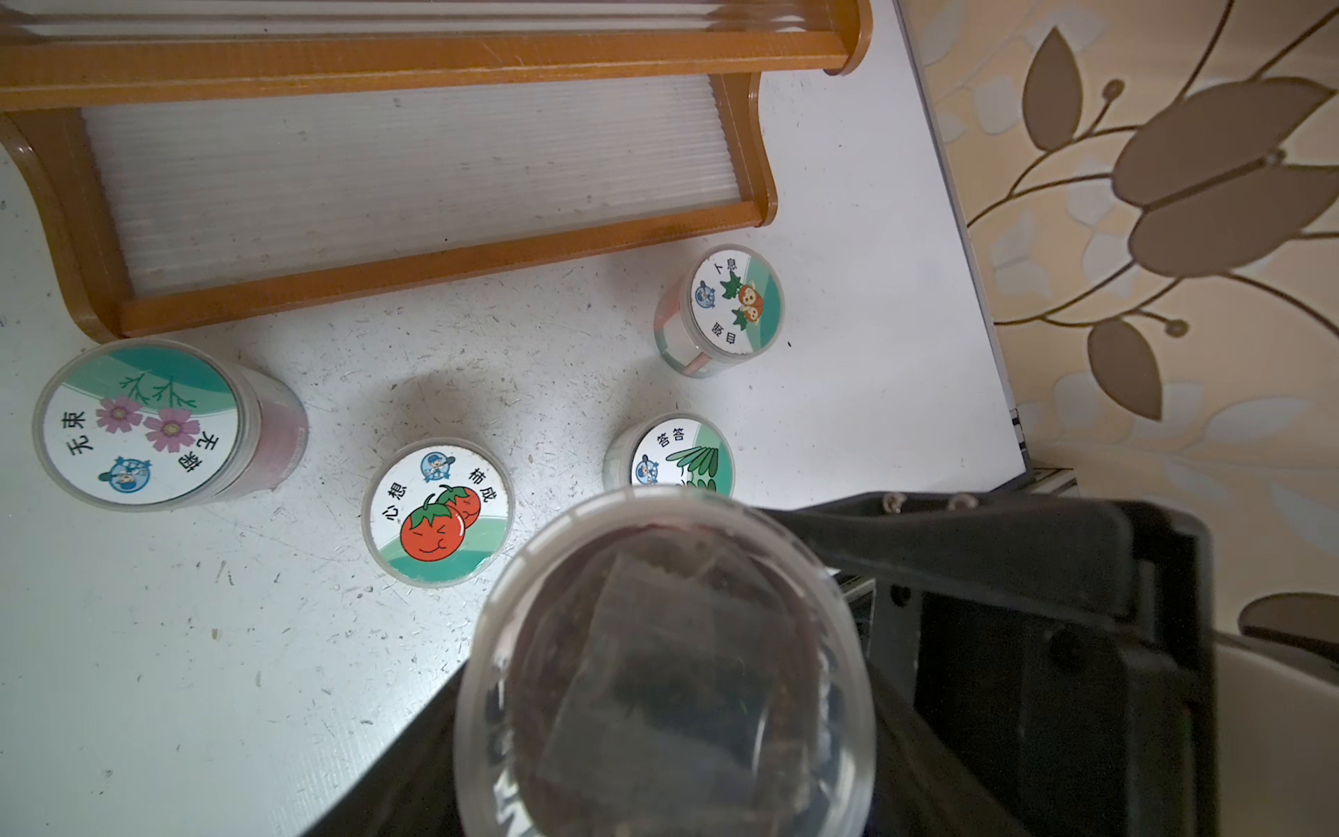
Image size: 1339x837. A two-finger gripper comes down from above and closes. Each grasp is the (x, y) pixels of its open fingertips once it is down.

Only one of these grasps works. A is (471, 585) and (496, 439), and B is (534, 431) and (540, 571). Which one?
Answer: A

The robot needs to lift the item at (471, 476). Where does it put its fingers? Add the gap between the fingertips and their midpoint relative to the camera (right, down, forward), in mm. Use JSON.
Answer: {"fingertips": [[472, 431], [485, 576]], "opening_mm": 90, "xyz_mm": [-126, 53, 310]}

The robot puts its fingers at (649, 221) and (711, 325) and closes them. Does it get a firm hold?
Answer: No

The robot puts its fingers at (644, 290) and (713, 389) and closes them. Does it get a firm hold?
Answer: No

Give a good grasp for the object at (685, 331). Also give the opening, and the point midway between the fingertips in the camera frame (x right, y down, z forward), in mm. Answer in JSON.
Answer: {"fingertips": [[689, 262], [748, 363]], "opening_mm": 90, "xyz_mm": [41, -79, 377]}

